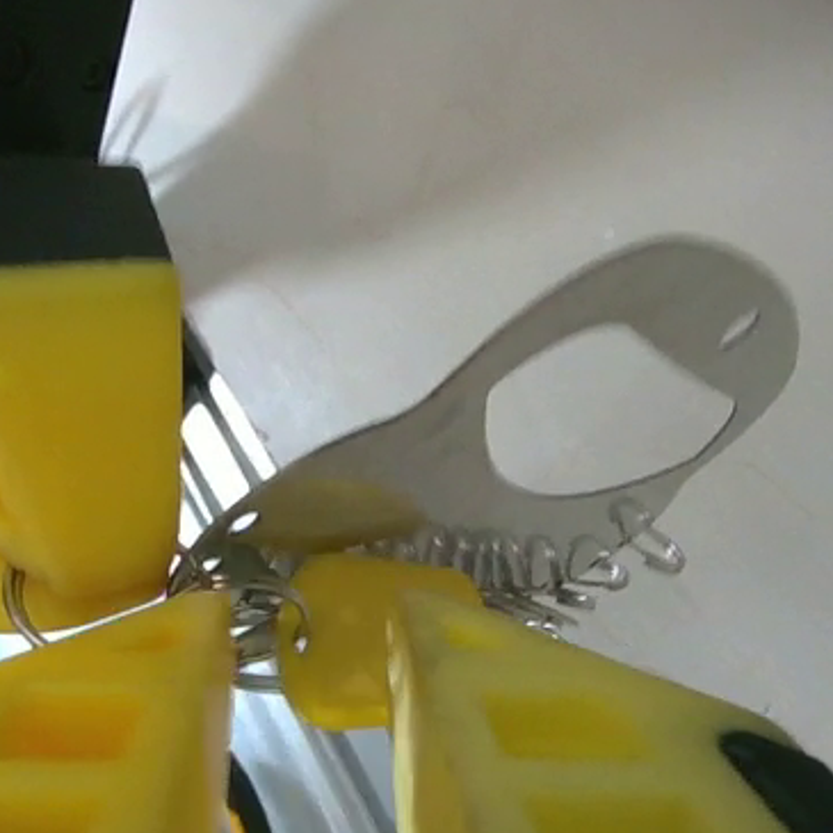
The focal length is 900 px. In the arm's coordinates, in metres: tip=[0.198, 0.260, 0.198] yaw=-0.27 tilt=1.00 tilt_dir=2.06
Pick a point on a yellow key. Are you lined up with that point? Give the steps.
Yellow key: at (336, 667)
Spot straight below the gripper: (364, 628)
Error right in the picture ~ -0.003 m
Error up in the picture ~ -0.004 m
Picture right, in the arm's axes = (cos(yaw), sin(yaw)) = (cos(-0.27), sin(-0.27)) = (0.964, -0.267)
Picture up, in the arm's axes = (-sin(yaw), cos(yaw)) = (0.267, 0.964)
Move = error right * picture right + error up * picture up = -0.003 * (0.964, -0.267) + (-0.004) * (0.267, 0.964) = (-0.004, -0.003) m
Goal = tip + move = (0.198, 0.260) + (-0.004, -0.003) = (0.194, 0.257) m
Length of the move = sqrt((-0.004)**2 + (-0.003)**2) = 0.005 m
Lined up (within 0.02 m)? 0.005 < 0.02, so yes
